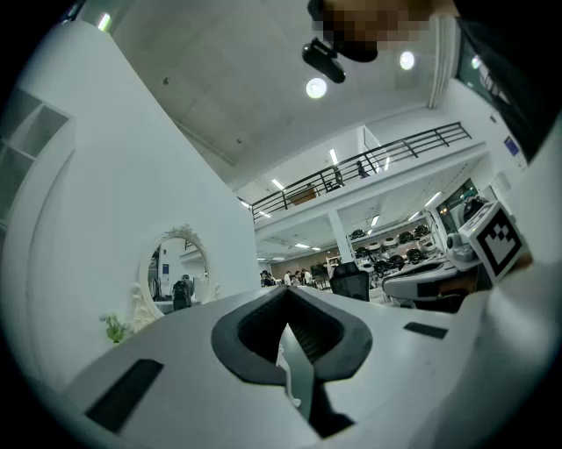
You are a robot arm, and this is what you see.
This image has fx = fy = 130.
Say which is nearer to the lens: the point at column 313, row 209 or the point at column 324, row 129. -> The point at column 313, row 209
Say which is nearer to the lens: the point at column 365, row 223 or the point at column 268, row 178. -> The point at column 365, row 223
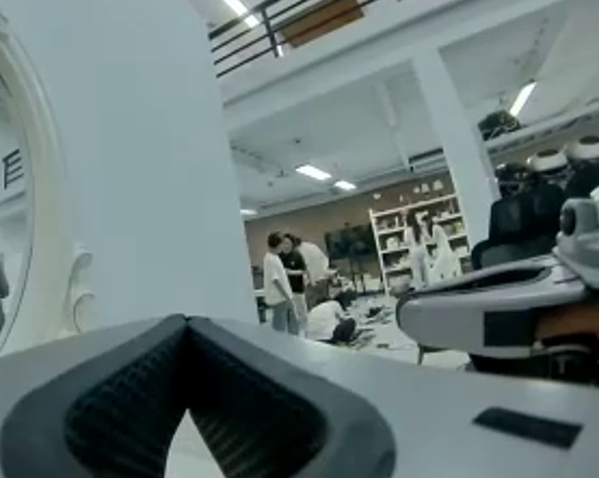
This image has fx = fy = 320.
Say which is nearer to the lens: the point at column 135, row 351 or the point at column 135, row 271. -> The point at column 135, row 351
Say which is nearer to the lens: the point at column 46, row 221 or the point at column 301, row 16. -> The point at column 46, row 221
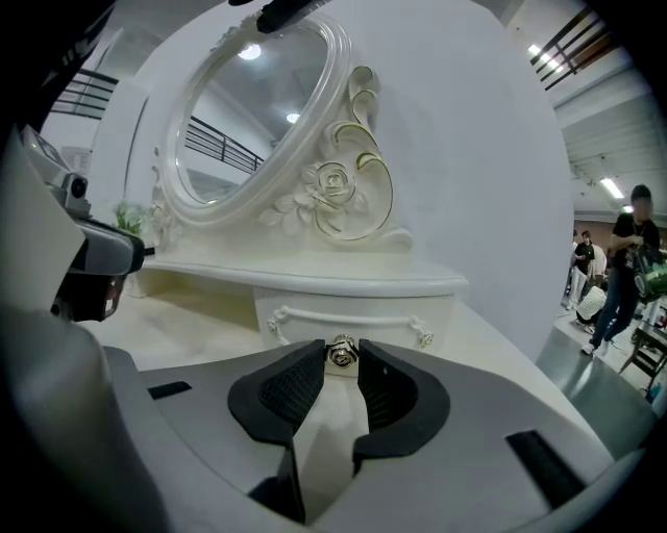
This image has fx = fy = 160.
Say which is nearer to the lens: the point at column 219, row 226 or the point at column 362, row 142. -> The point at column 362, row 142
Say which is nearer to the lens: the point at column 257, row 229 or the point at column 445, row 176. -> The point at column 445, row 176
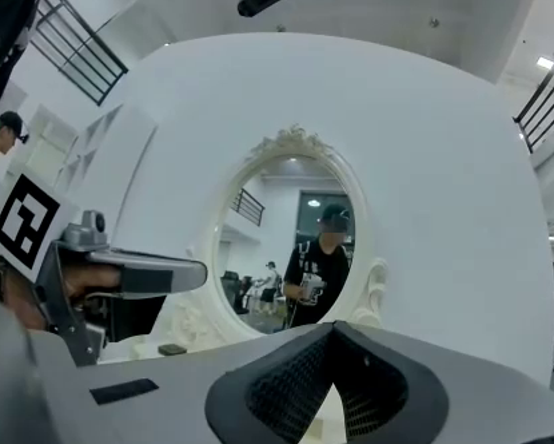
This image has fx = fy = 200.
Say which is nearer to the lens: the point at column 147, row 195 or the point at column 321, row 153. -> The point at column 321, row 153
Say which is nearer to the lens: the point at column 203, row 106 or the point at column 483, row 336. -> The point at column 483, row 336
